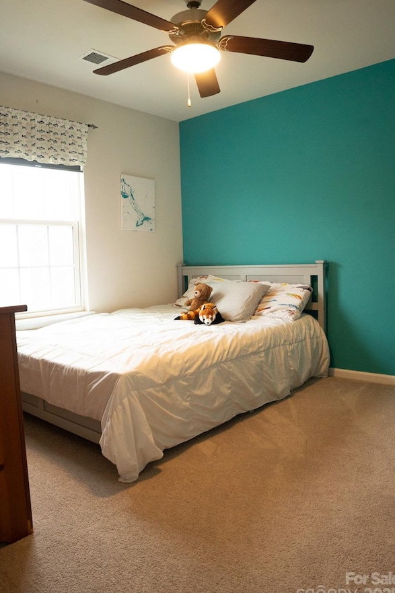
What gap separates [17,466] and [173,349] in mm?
1057

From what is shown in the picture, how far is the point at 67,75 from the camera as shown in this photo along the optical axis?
3.41 metres

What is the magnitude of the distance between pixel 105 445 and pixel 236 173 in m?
3.11

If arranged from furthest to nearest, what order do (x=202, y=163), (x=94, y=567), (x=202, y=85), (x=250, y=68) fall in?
(x=202, y=163) → (x=250, y=68) → (x=202, y=85) → (x=94, y=567)

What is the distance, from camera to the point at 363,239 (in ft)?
11.6

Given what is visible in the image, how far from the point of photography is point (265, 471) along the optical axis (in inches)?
87.0

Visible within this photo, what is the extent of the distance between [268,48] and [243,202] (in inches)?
80.5

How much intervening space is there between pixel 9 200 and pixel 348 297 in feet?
9.70

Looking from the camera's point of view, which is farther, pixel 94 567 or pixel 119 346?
pixel 119 346

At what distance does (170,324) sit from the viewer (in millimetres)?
3336

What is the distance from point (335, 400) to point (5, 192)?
121 inches

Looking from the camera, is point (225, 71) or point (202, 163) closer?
point (225, 71)

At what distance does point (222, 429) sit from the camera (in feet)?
9.00

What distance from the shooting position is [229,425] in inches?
110

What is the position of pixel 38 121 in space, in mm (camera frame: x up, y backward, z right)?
(1416, -3432, -1290)

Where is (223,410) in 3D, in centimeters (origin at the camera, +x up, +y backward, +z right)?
(-72, -269, 17)

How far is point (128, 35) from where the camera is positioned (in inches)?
109

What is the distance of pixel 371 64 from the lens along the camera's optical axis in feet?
11.0

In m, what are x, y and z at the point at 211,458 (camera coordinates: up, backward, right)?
(-0.89, -2.36, 0.08)

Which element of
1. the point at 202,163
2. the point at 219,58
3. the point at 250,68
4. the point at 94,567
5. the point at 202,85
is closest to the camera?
the point at 94,567

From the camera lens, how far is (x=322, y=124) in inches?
145

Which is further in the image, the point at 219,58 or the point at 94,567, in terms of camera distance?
the point at 219,58

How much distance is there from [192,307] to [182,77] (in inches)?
75.4
